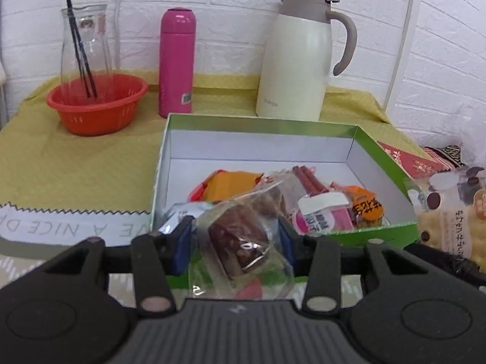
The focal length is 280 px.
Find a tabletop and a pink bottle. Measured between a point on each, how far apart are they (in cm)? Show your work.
Tabletop: pixel (42, 159), depth: about 34.3 cm
Pink bottle: pixel (177, 61), depth: about 46.7 cm
Difference across the image: about 24.9 cm
Depth difference = 46.7 - 34.3 = 12.4 cm
Straight-line distance = sqrt(difference across the image^2 + depth difference^2) = sqrt(24.9^2 + 12.4^2) = 27.8 cm
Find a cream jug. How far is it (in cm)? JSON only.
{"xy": [298, 57], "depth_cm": 47.7}
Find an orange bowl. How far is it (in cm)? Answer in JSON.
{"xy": [97, 108], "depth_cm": 37.4}
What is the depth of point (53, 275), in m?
0.060
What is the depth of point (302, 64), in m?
0.481
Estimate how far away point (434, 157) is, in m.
0.703
